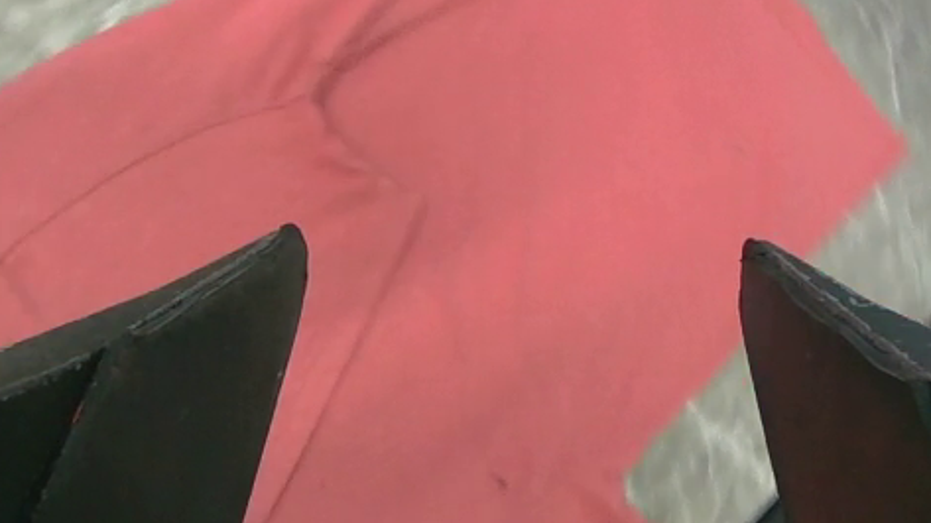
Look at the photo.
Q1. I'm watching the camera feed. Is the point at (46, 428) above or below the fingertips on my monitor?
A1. Below

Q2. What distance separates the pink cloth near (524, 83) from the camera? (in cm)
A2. About 51.9 centimeters

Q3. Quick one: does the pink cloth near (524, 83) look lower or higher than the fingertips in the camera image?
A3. Higher

